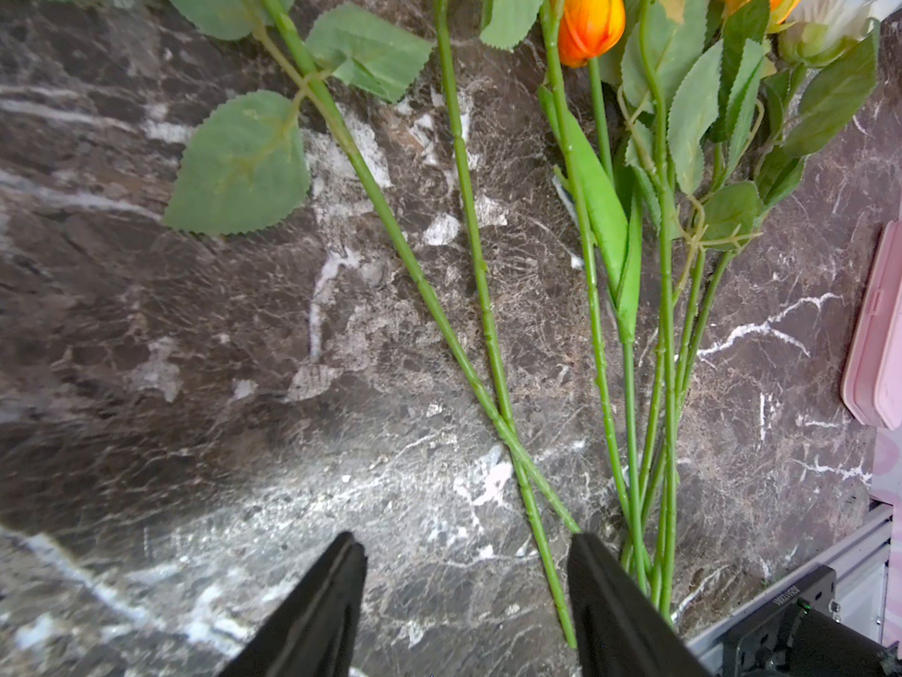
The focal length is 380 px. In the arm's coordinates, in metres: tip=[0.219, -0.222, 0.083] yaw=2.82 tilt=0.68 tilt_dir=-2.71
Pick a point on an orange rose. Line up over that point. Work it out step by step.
Orange rose: at (578, 31)
Going straight down, the gripper lands at: (377, 464)
Gap right in the image ≈ 0.078 m
Gap up in the image ≈ 0.172 m
Image right, in the arm's axes = (cos(yaw), sin(yaw)) = (cos(2.82), sin(2.82)) = (-0.949, 0.316)
Image up, in the arm's axes = (-sin(yaw), cos(yaw)) = (-0.316, -0.949)
Move = gap right × image right + gap up × image up = 0.078 × (-0.949, 0.316) + 0.172 × (-0.316, -0.949) = (-0.128, -0.139) m
Target = tip + move = (0.219, -0.222) + (-0.128, -0.139) = (0.091, -0.361) m
Length of the move = √((-0.128)² + (-0.139)²) = 0.189 m
Lined up before the move (within 0.02 m)? 0.189 ≥ 0.02, so no
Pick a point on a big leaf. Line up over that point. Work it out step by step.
Big leaf: at (244, 172)
Going straight down, the gripper lands at: (377, 464)
Gap right in the image ≈ -0.047 m
Gap up in the image ≈ 0.100 m
Image right, in the arm's axes = (cos(yaw), sin(yaw)) = (cos(2.82), sin(2.82)) = (-0.949, 0.316)
Image up, in the arm's axes = (-sin(yaw), cos(yaw)) = (-0.316, -0.949)
Move = gap right × image right + gap up × image up = -0.047 × (-0.949, 0.316) + 0.100 × (-0.316, -0.949) = (0.013, -0.110) m
Target = tip + move = (0.219, -0.222) + (0.013, -0.110) = (0.232, -0.332) m
Length of the move = √(0.013² + (-0.110)²) = 0.111 m
Lined up before the move (within 0.02 m)? 0.111 ≥ 0.02, so no
